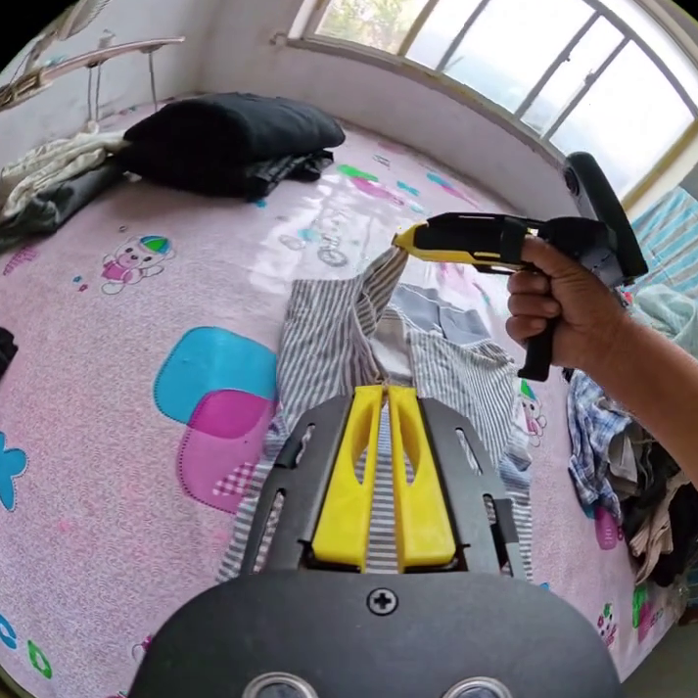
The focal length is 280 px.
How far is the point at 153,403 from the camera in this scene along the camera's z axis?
0.283 meters

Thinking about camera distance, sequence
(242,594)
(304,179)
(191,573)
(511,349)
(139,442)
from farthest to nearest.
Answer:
(304,179)
(511,349)
(139,442)
(191,573)
(242,594)

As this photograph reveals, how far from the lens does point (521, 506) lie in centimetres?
32.1

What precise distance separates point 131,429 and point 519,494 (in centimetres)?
54.4

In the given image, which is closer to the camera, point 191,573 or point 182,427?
point 191,573

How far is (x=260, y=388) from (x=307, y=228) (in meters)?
0.401

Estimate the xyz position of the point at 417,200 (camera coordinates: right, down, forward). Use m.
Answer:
(0.245, -0.572, 0.955)

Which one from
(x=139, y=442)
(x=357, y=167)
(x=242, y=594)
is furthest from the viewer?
(x=357, y=167)

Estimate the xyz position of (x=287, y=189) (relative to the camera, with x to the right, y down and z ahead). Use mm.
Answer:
(-169, -431, 677)

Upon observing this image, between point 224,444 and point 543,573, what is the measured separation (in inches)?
21.41

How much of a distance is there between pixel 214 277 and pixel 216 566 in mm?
409

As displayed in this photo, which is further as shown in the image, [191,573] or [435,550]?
[191,573]

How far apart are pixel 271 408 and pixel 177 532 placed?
0.182 m

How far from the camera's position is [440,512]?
0.064m

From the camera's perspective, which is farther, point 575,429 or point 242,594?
point 575,429

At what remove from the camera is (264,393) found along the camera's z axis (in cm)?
33.9

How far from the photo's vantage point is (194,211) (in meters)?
0.516

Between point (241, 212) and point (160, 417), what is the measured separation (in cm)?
46.7

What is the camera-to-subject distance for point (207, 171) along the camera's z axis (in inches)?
20.99

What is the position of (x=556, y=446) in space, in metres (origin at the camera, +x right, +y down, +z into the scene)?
(0.451, 0.198, 0.462)

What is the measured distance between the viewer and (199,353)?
0.340m

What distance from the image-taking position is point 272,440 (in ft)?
0.982

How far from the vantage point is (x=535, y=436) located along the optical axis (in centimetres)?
45.7
